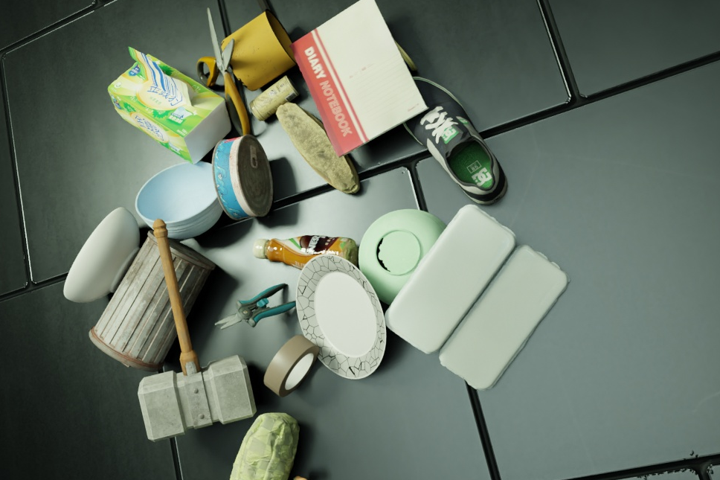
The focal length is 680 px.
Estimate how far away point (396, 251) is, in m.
0.96
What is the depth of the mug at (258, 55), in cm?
112.5
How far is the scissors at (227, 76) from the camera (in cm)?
110.5
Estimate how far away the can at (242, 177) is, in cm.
107.8
